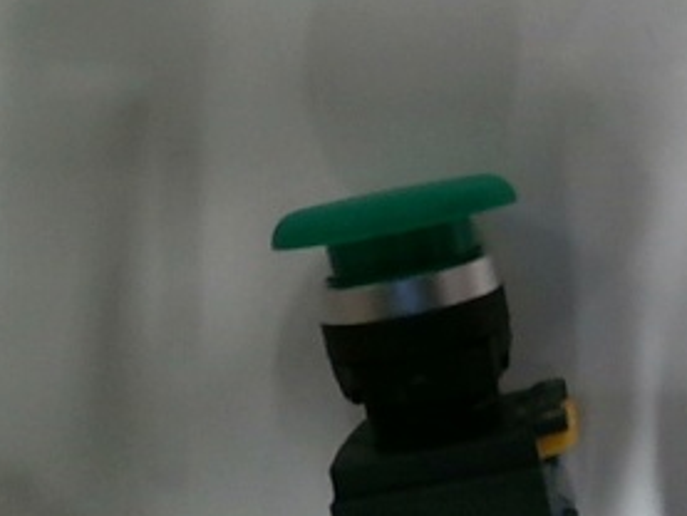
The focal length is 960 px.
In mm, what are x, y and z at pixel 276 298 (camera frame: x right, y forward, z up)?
(-12, 185, -7)

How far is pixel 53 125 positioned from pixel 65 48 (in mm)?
15

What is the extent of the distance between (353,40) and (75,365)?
8.2 cm

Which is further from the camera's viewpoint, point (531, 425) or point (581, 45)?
point (581, 45)

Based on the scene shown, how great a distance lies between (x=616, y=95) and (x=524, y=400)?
0.057m

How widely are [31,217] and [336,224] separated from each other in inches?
2.94

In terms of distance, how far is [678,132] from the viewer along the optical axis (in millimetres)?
165

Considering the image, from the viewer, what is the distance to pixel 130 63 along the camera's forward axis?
0.188 meters

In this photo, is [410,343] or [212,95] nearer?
[410,343]

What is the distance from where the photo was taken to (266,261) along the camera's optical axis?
0.606 feet

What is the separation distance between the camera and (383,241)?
0.150 meters

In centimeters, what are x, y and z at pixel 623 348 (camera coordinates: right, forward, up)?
(5.1, 17.0, -1.6)

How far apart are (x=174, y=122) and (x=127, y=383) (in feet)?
0.165

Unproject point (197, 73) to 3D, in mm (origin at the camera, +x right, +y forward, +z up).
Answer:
(-27, 185, 35)

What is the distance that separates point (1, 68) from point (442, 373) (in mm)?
107

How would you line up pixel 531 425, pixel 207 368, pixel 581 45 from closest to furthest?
1. pixel 531 425
2. pixel 581 45
3. pixel 207 368

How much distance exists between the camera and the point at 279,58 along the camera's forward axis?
181 mm

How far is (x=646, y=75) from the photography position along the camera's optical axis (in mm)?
165

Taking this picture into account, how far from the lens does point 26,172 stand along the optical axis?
0.636 ft

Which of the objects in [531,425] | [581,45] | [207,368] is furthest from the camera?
[207,368]

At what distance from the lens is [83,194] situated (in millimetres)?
192

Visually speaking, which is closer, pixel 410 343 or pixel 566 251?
pixel 410 343

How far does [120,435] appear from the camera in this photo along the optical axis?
193 mm
